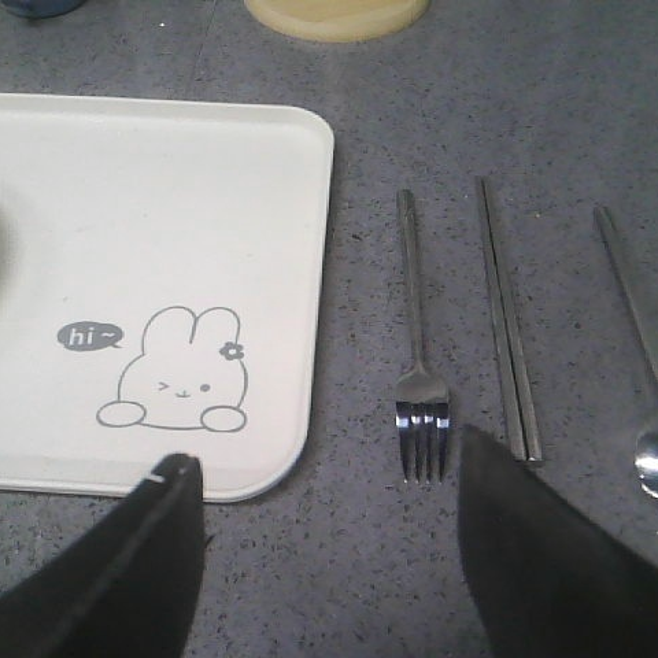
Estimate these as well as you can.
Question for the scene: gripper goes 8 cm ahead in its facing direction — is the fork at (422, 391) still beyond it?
yes
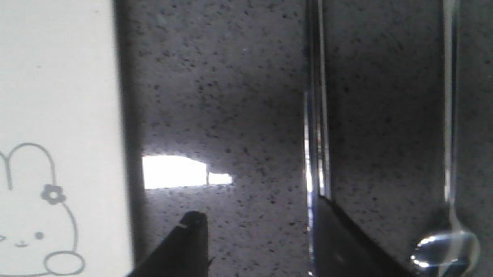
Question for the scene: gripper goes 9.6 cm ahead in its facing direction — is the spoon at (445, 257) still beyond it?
no
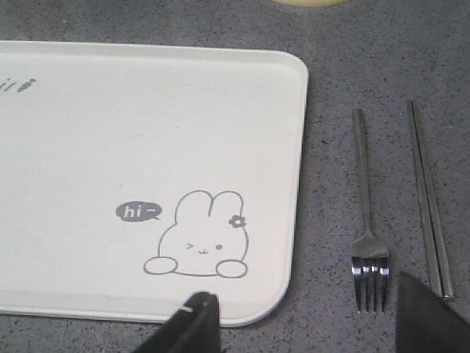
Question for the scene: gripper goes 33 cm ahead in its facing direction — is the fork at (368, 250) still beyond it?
no
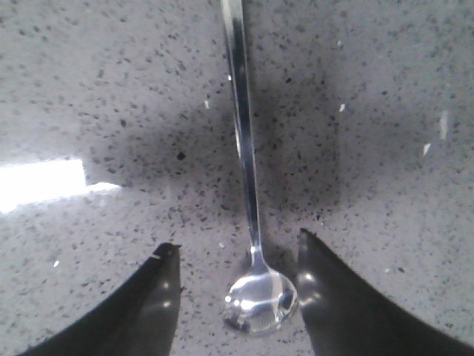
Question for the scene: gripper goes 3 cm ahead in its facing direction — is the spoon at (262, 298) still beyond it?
yes
